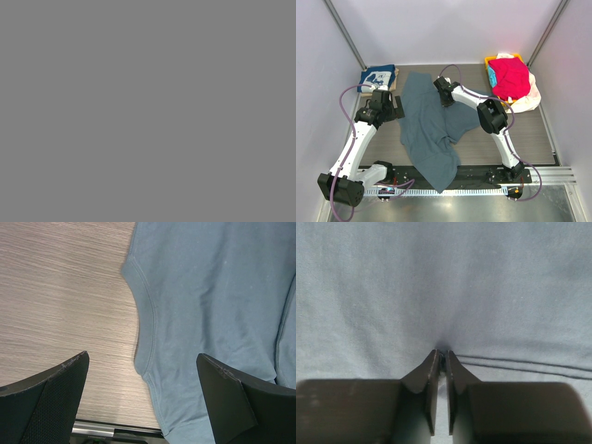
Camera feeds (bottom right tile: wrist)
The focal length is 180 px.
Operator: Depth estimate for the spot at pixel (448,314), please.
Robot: around 13.9cm
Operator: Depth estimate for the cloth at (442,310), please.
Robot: around 13.8cm
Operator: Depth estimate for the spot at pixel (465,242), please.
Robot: around 12.0cm
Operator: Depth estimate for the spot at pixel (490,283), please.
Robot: around 13.0cm
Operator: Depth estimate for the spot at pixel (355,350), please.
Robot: around 15.1cm
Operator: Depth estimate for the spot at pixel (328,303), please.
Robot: around 13.5cm
